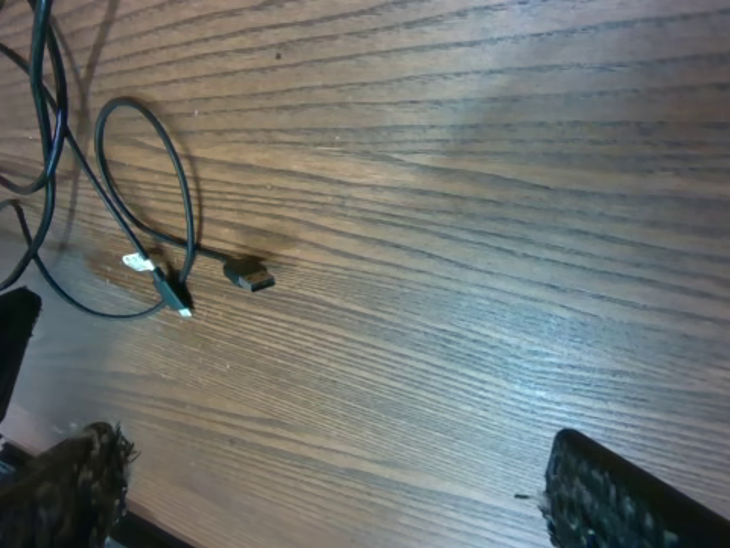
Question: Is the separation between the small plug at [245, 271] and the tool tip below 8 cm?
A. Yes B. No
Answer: B.

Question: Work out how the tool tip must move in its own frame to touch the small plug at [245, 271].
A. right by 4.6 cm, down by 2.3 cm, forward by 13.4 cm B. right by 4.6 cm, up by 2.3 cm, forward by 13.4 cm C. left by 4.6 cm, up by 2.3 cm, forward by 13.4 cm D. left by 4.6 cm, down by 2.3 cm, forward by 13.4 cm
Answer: D.

